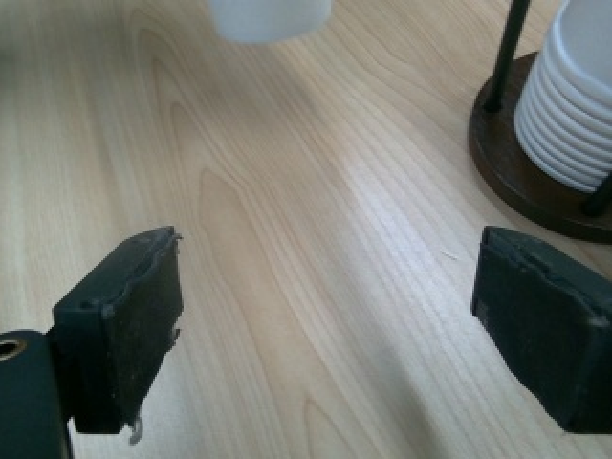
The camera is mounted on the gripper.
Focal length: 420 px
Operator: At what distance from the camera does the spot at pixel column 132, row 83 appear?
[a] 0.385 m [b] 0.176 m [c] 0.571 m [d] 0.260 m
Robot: [d] 0.260 m
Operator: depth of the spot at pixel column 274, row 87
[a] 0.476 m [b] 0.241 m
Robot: [b] 0.241 m
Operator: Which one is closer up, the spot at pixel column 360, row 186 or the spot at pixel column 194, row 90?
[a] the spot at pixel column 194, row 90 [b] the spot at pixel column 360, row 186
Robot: [b] the spot at pixel column 360, row 186
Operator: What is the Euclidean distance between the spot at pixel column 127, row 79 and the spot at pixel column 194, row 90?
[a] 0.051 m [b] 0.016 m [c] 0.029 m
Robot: [a] 0.051 m
